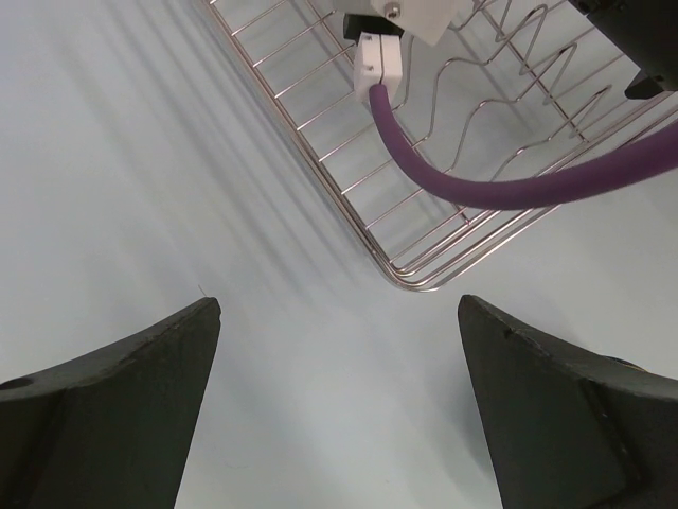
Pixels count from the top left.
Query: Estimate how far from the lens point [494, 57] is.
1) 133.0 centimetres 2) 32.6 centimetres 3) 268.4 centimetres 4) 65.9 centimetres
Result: 2) 32.6 centimetres
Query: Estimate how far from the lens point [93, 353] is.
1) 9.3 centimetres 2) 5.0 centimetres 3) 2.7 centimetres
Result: 1) 9.3 centimetres
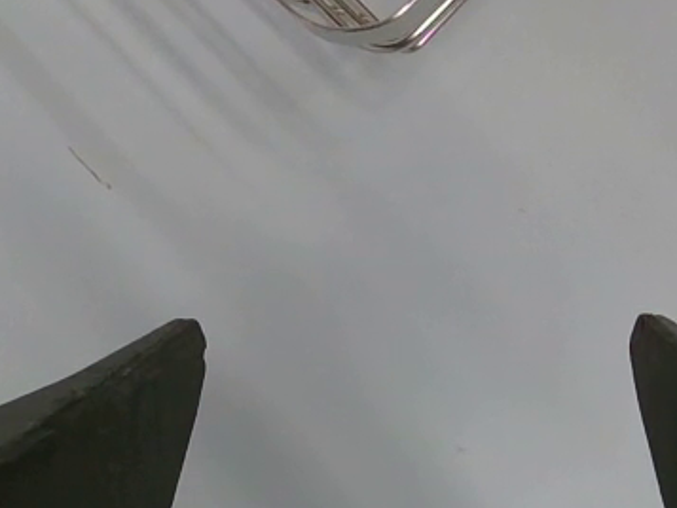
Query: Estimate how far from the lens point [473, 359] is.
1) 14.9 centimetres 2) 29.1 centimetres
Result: 2) 29.1 centimetres
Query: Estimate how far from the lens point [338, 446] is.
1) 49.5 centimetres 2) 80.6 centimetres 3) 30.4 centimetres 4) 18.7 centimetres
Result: 3) 30.4 centimetres
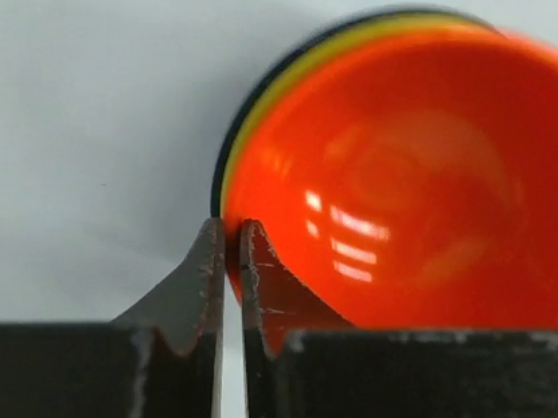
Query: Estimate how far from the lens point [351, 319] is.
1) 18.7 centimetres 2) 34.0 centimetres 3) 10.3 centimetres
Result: 1) 18.7 centimetres
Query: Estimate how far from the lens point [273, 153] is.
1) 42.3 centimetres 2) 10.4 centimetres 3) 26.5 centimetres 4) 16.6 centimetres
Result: 4) 16.6 centimetres
